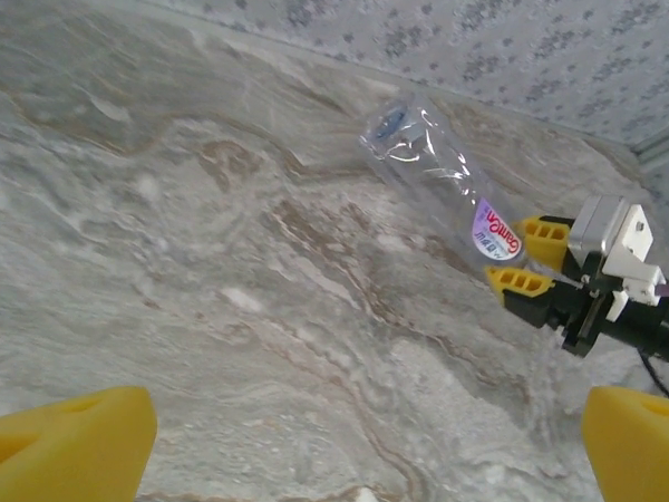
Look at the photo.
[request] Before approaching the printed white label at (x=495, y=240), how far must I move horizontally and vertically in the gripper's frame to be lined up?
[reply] 9.7 cm to the right, then 6.5 cm down
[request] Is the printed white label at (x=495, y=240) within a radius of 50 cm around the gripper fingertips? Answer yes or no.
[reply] Yes
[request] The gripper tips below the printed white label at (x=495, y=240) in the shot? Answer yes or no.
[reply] Yes
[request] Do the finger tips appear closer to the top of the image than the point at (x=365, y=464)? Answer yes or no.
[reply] Yes
